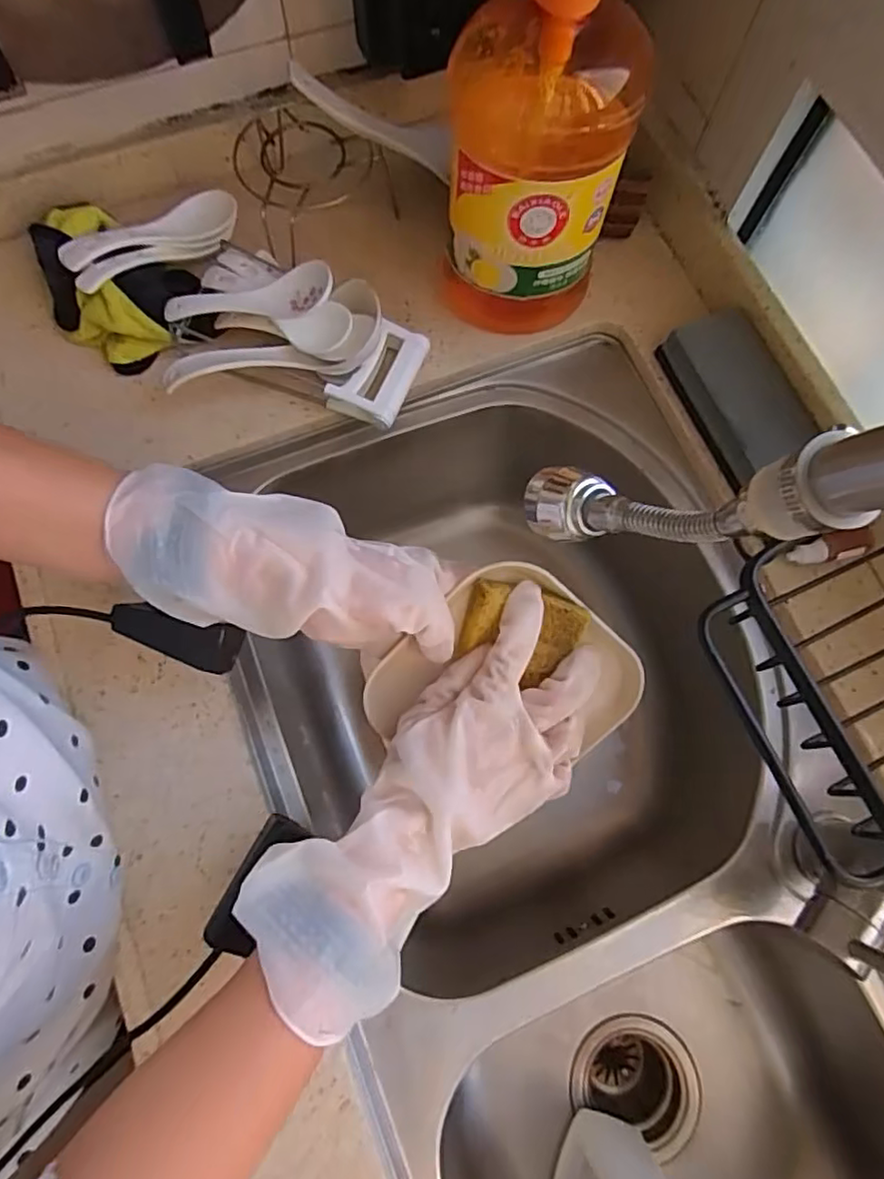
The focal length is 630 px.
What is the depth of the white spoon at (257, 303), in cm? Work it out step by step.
Edges: (166, 321), (333, 276)
Real span across the view ≈ 12.8 cm
Span in the image = √((333 - 166)² + (321 - 276)²) = 173 px
Depth = focal length × real span / span in the image = 630 × 12.8 / 173 = 46.6 cm
